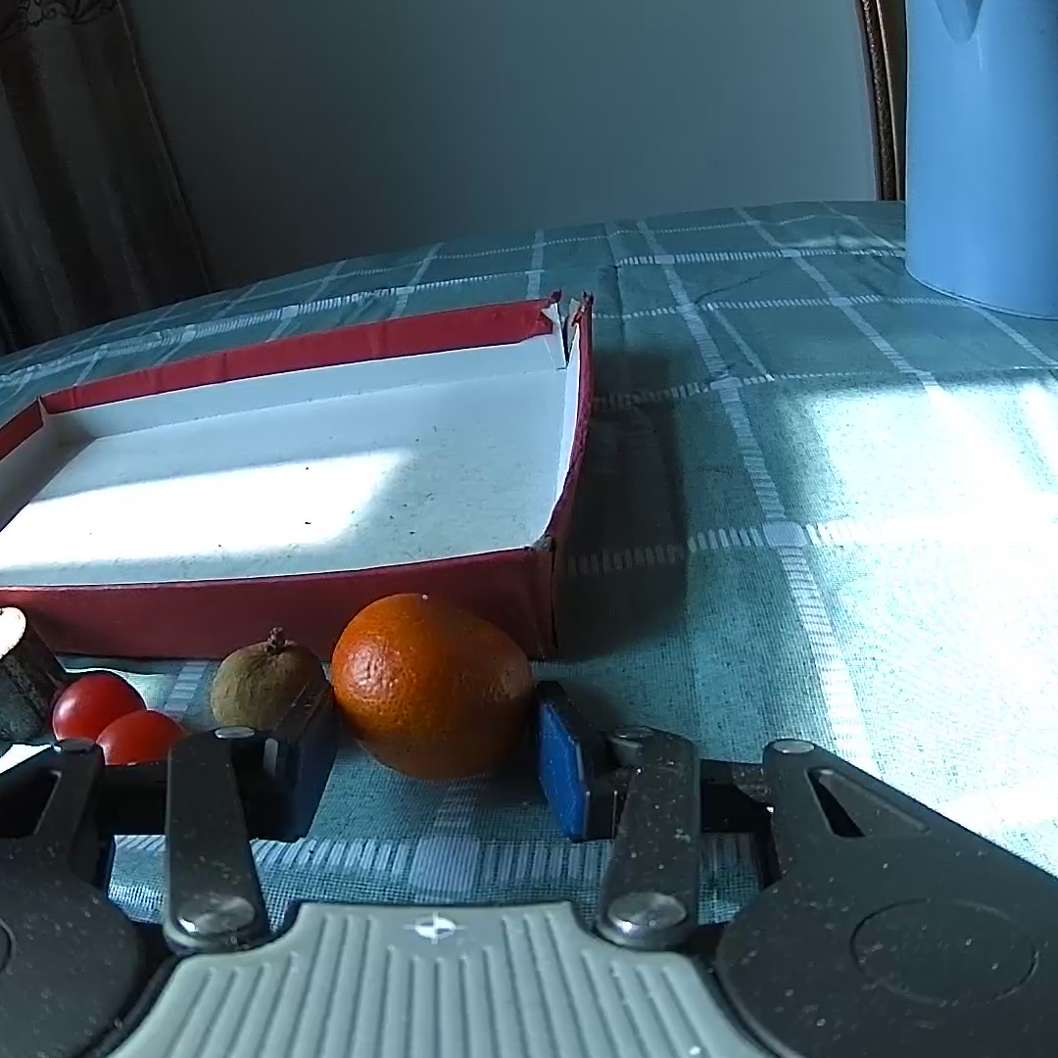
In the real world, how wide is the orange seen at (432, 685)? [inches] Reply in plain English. Width-wise, the orange seen at (432, 685) comes in at 1.5in.
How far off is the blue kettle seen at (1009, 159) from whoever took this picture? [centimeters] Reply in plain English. In this image, the depth of the blue kettle seen at (1009, 159) is roughly 26.9cm.
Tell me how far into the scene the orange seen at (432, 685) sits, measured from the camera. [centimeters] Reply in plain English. The camera is separated from the orange seen at (432, 685) by 12.3cm.
